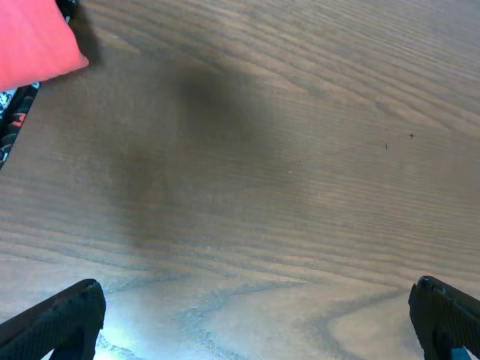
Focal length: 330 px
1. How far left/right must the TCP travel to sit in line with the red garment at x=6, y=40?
left: 15.2 cm
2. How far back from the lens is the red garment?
19.4 cm
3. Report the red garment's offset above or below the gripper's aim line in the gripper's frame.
up: 6.3 cm
